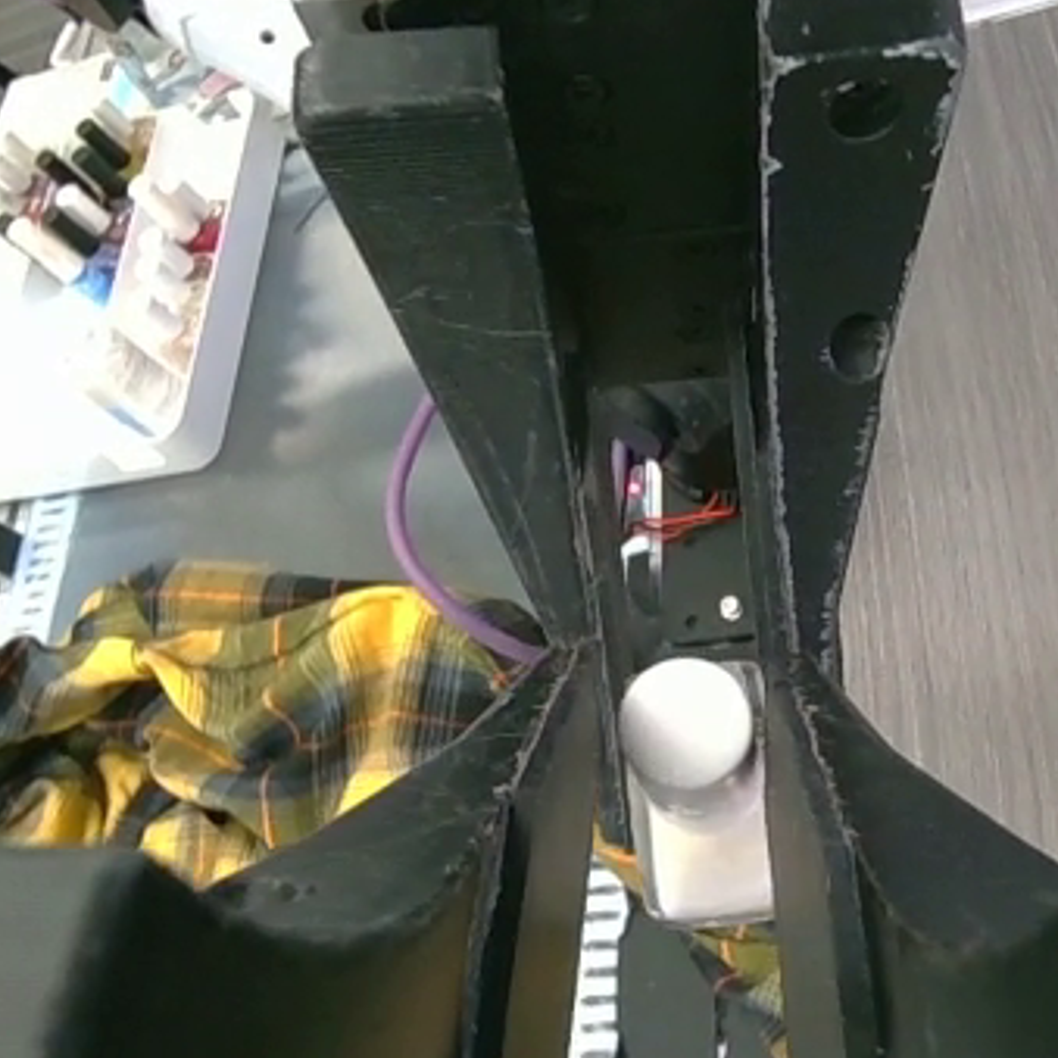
Prompt: Does the white cap at pixel (688, 713) need to be pushed right or left to be horizontally centred in the photo?
Response: left

Prompt: Does the white cap at pixel (688, 713) measure under 3 centimetres across? Write 1 for yes and 0 for no.
Response: 1

